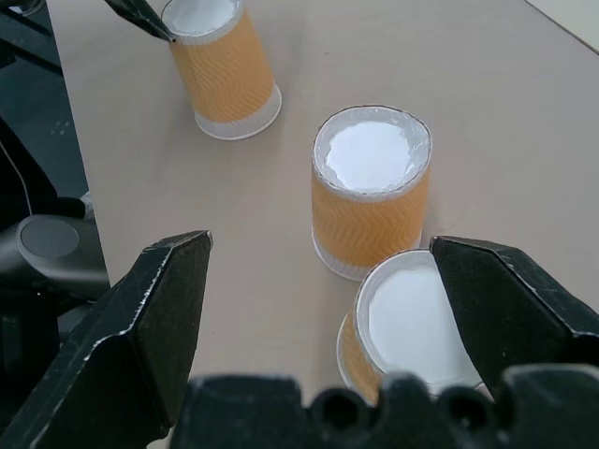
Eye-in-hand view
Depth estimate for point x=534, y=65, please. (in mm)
306 millimetres
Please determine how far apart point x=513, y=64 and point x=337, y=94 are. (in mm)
152 millimetres
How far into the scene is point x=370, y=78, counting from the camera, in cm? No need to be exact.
32 centimetres
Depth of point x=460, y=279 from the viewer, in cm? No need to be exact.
9 centimetres
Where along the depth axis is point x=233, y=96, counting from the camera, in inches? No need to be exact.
10 inches
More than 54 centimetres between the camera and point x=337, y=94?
no
